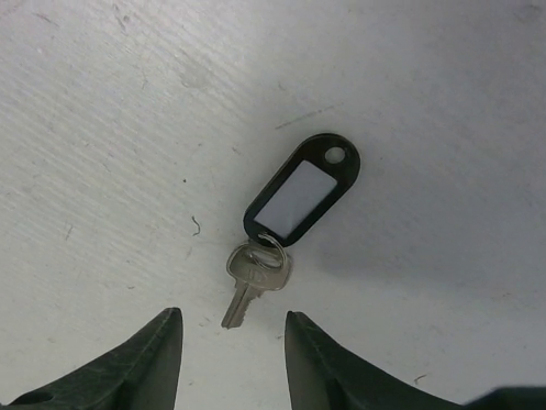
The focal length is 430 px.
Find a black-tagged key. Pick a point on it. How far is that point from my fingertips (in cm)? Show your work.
Where the fingertips would meet: pixel (233, 317), depth: about 14.9 cm
Black-tagged key: pixel (323, 167), depth: about 13.7 cm
Forward = object depth - fingertip depth = 13.7 - 14.9 = -1.2 cm
Right of the fingertips: about 2.9 cm
Down from the fingertips: about -4.9 cm
Distance = sqrt(forward^2 + right^2 + down^2) = sqrt((-1.2)^2 + 2.9^2 + (-4.9)^2) = 5.8 cm
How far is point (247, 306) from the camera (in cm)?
19.1
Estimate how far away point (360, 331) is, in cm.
18.6
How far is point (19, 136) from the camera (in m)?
0.16
